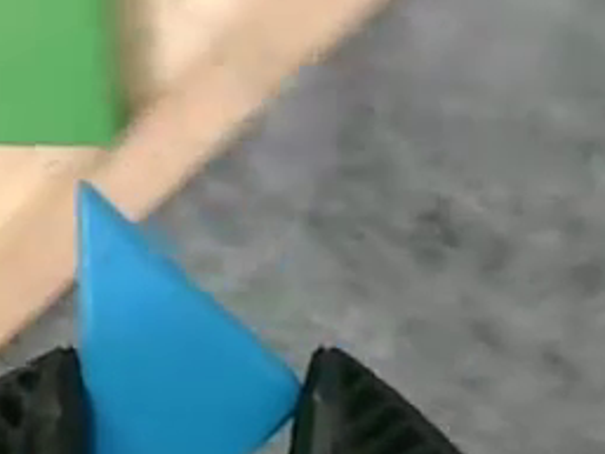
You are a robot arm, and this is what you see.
**Question:** Please tell me whether the point at column 446, row 12 or the point at column 469, row 396 is farther from the camera.
**Answer:** The point at column 469, row 396 lies farther out.

**Question:** Is the point at column 311, row 417 more remote from the camera than the point at column 373, row 88? Yes or no?
**Answer:** no

**Question:** Camera distance of the point at column 424, row 274 (centimeters)?
**Answer:** About 16.8 centimetres from the camera.

